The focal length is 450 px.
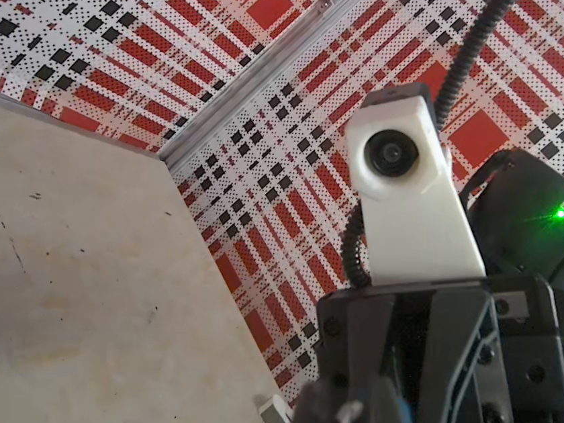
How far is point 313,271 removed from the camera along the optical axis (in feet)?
2.651

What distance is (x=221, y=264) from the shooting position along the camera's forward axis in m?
0.894

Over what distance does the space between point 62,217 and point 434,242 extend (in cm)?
52.4

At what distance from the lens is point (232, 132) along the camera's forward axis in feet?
3.020

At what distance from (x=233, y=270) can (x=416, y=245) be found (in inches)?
27.81

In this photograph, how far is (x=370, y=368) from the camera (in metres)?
0.160

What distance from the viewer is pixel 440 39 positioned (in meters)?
0.748

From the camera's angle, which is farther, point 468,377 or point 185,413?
point 185,413

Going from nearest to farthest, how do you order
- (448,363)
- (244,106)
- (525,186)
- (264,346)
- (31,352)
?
(448,363), (525,186), (31,352), (264,346), (244,106)

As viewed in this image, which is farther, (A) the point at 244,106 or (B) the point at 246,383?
(A) the point at 244,106

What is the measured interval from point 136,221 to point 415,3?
0.588m

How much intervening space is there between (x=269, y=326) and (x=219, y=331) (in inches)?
5.80

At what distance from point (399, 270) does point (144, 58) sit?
2.217 feet

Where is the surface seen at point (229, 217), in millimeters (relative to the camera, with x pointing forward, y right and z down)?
(899, -92, 6)

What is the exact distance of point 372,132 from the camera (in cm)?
16.7

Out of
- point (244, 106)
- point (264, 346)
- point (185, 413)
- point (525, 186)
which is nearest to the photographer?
point (525, 186)

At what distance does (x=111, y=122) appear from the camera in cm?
83.0

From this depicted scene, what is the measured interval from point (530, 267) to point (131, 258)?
1.754ft

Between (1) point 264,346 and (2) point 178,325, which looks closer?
(2) point 178,325

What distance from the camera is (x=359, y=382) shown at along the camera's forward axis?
158 millimetres

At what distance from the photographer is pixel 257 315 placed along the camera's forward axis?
847 millimetres

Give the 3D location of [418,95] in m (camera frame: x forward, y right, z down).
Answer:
(0.170, 0.055, -0.043)

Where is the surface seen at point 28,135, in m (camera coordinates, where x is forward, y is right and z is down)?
(0.645, -0.327, -0.098)
